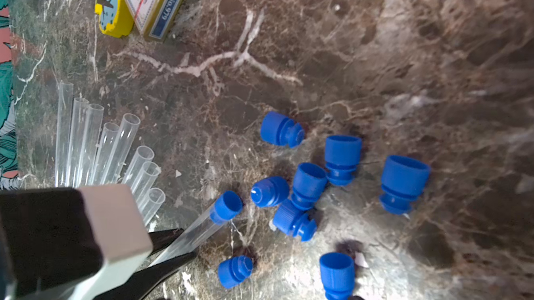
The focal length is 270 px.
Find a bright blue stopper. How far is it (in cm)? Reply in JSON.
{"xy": [342, 146], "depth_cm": 11.7}
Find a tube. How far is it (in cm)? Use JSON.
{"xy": [65, 86], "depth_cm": 36.9}
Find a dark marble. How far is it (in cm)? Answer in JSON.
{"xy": [435, 35], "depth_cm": 10.5}
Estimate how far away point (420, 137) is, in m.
0.110
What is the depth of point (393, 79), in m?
0.115
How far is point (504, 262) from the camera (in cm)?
9.5
